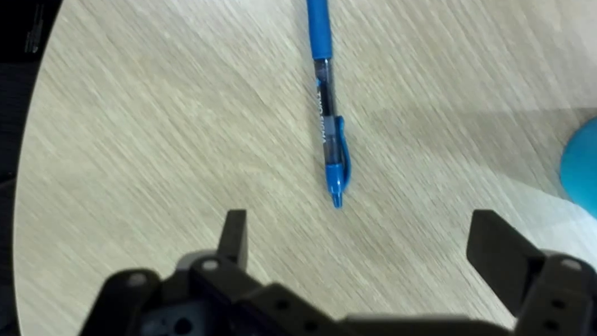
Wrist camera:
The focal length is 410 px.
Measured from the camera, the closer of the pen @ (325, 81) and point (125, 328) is point (125, 328).
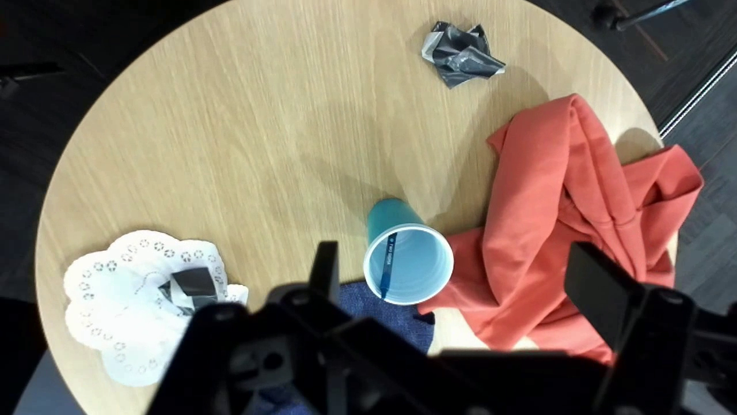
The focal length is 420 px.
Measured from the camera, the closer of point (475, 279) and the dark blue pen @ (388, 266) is the dark blue pen @ (388, 266).
